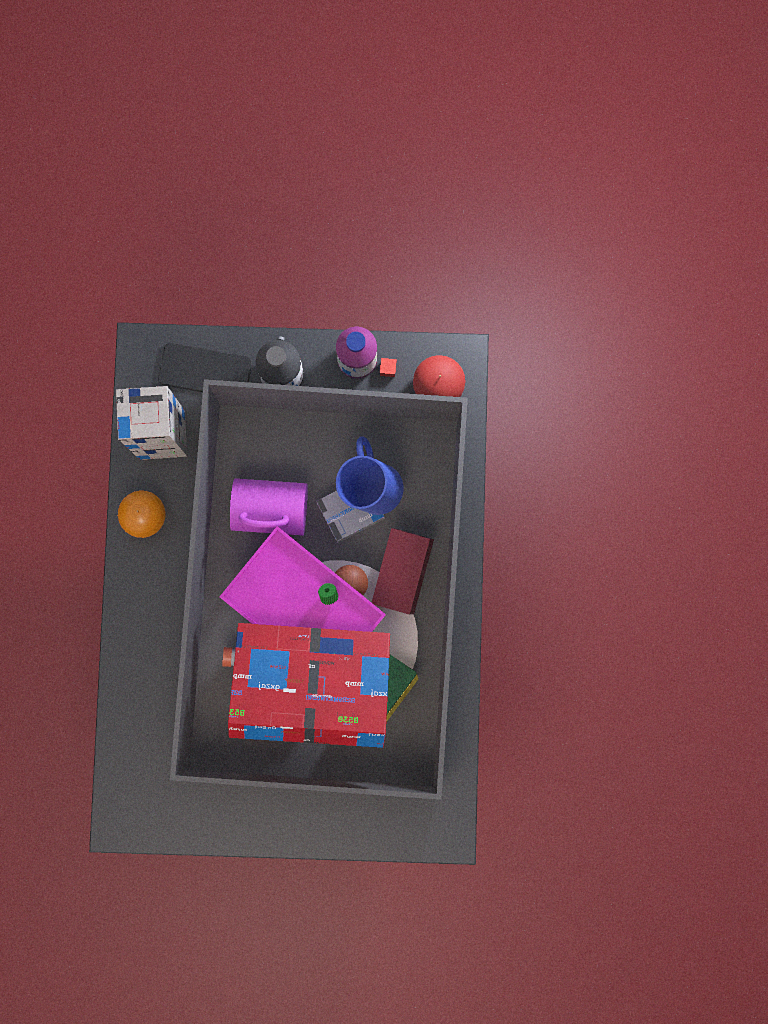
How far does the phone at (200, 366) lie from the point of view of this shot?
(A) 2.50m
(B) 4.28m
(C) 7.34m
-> A
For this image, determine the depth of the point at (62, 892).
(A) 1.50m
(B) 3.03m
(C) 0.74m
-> B
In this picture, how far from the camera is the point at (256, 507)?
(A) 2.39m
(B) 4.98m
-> A
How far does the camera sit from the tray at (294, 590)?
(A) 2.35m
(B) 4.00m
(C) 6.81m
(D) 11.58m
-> A
